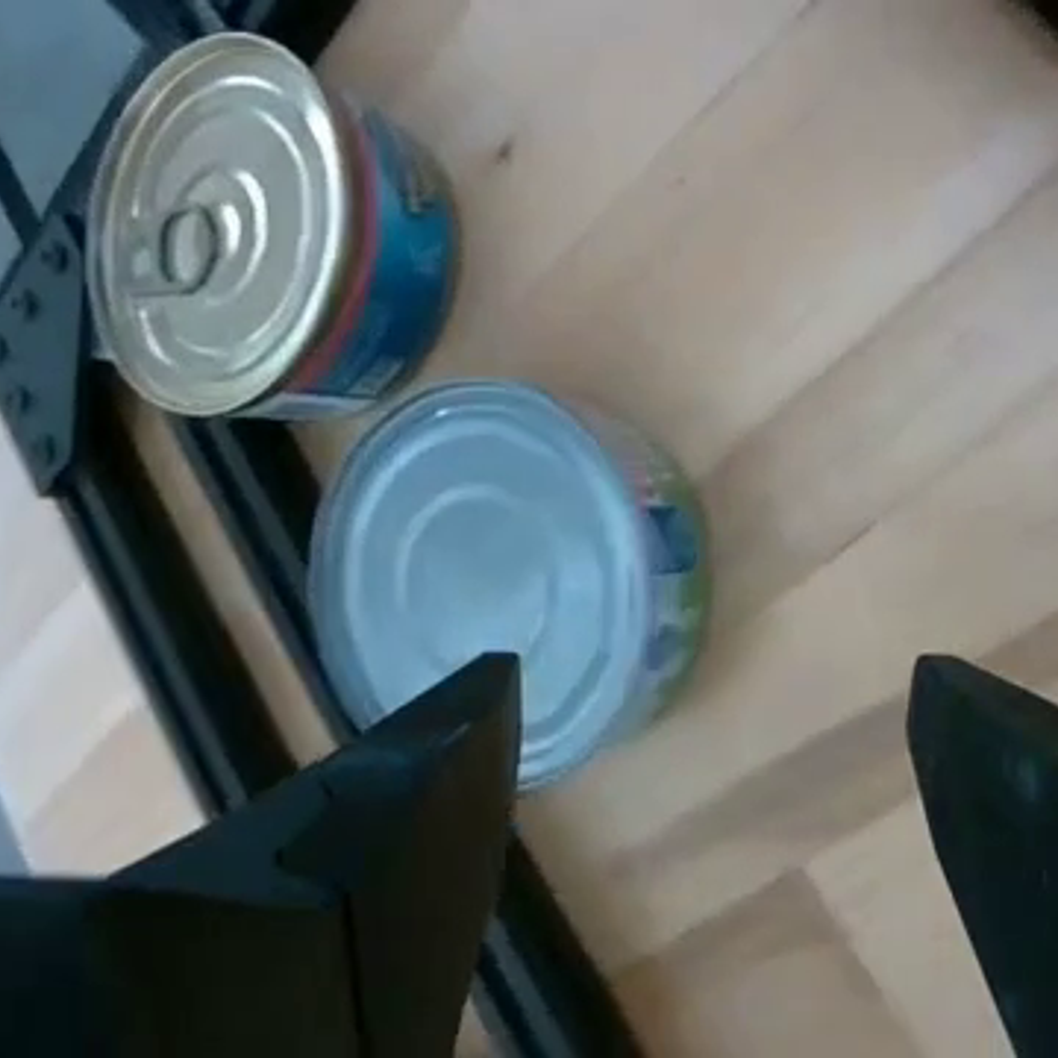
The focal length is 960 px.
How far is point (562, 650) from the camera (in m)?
0.180
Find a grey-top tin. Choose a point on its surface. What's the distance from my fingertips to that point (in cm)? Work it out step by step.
Where the fingertips would meet: at (695, 705), depth: about 11.0 cm
Grey-top tin: at (498, 577), depth: about 18.6 cm
Ahead = object depth - fingertip depth = 18.6 - 11.0 = 7.6 cm
Right of the fingertips: about -3.1 cm
Down from the fingertips: about -1.1 cm
Distance = sqrt(ahead^2 + right^2 + down^2) = sqrt(7.6^2 + (-3.1)^2 + (-1.1)^2) = 8.3 cm
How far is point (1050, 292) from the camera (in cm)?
17.3
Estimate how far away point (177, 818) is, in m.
0.278
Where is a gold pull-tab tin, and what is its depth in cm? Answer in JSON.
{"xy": [233, 230], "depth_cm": 21.2}
